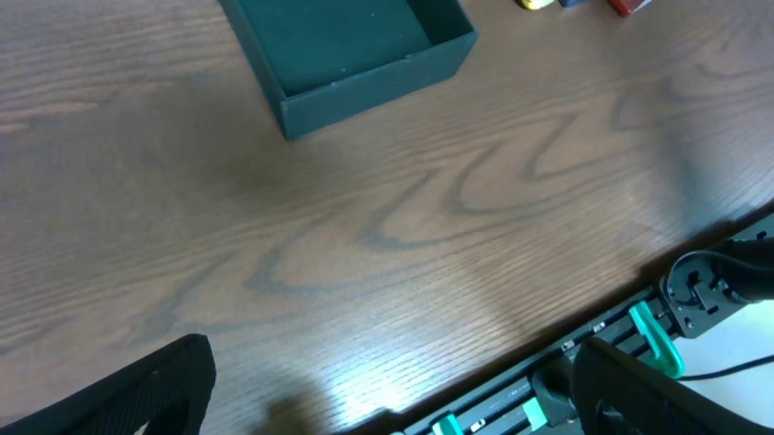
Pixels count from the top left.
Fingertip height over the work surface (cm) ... 29
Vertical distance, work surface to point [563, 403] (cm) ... 4
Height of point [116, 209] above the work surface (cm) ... 0
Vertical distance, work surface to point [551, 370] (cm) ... 3
